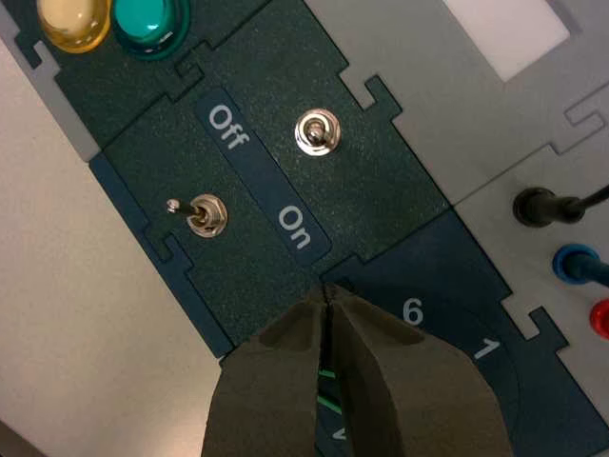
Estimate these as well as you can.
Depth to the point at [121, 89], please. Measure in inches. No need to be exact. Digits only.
6
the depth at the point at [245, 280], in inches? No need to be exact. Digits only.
6
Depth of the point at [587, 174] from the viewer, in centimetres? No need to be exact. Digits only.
13
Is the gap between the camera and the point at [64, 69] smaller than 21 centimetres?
yes
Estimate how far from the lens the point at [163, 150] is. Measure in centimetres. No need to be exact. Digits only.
16
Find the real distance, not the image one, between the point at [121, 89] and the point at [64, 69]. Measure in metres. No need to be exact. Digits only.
0.03
